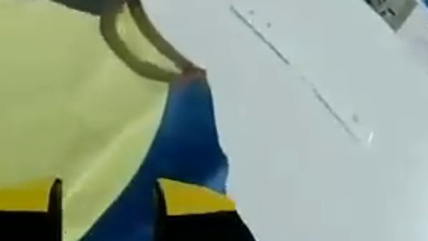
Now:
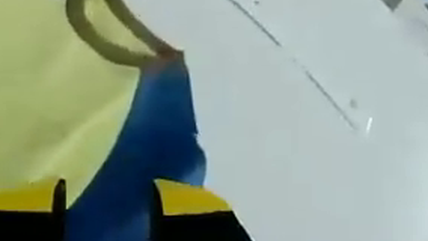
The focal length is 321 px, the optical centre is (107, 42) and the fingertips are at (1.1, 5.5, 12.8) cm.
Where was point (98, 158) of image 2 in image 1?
[131, 168]
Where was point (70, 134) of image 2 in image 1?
[107, 144]
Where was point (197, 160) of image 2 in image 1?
[219, 173]
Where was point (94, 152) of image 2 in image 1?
[127, 162]
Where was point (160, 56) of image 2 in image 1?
[184, 73]
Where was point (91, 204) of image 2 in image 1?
[122, 210]
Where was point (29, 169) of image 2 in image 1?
[71, 175]
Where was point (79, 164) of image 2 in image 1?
[114, 173]
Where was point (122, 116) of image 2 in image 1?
[153, 129]
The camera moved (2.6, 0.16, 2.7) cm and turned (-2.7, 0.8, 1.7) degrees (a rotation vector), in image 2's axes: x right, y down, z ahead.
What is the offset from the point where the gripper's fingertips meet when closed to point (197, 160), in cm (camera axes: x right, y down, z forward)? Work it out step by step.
Match in image 1: (219, 173)
Lens distortion: too large to triangulate
Depth by eye: about 20.9 cm
Right of the camera: about 6.4 cm
Down from the camera: about 8.3 cm
Offset = (right, down, depth) - fingertips = (6.4, 8.3, 20.9) - (1.1, 5.5, 12.8) = (5.3, 2.8, 8.1) cm
If I closed now, would that point be between the fingertips? no
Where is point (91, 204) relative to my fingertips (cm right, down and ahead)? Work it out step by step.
Match in image 1: (122, 210)
Lens distortion: too large to triangulate
Depth by eye: about 19.0 cm
Right of the camera: about -1.1 cm
Down from the camera: about 10.6 cm
Offset = (right, down, depth) - fingertips = (-1.1, 10.6, 19.0) - (1.1, 5.5, 12.8) = (-2.2, 5.1, 6.2) cm
If I closed now, would that point be between the fingertips? no
